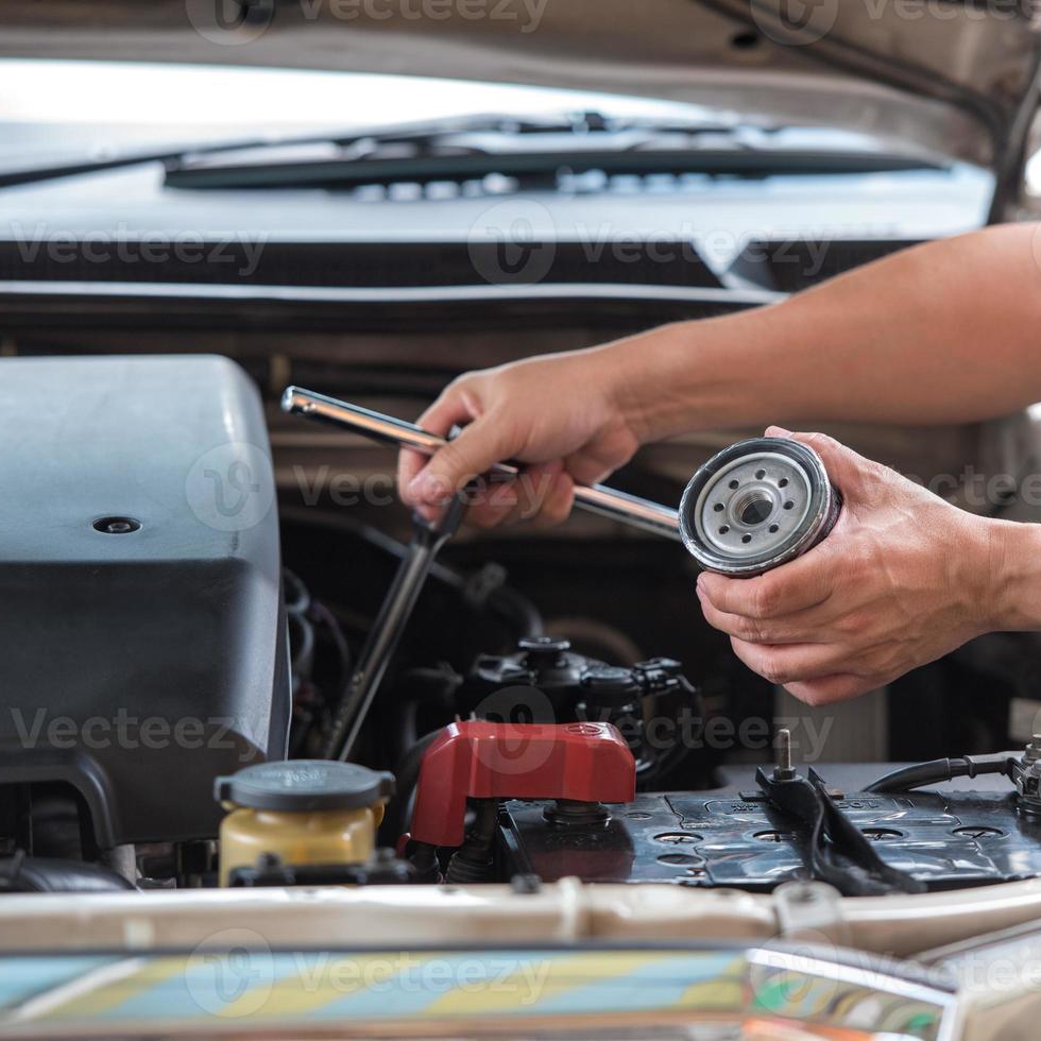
(1) Estimate depth: the red plastic cover at x=517, y=770. I need it in cm. Round it.
Solution: 114 centimeters.
(2) Estimate depth: the spot at x=853, y=378. I need it in cm. Round it.
Solution: 146 centimeters.
(3) Estimate depth: the reservoir cap. I need it in cm. Round it.
Solution: 100 centimeters.
(4) Estimate depth: the spot at x=71, y=689. I need it in cm. Round it.
Solution: 110 centimeters.
(5) Estimate depth: the spot at x=722, y=2. I need it in cm. Round it.
Solution: 152 centimeters.
(6) Estimate depth: the spot at x=903, y=613. I need it in cm. Round it.
Solution: 117 centimeters.
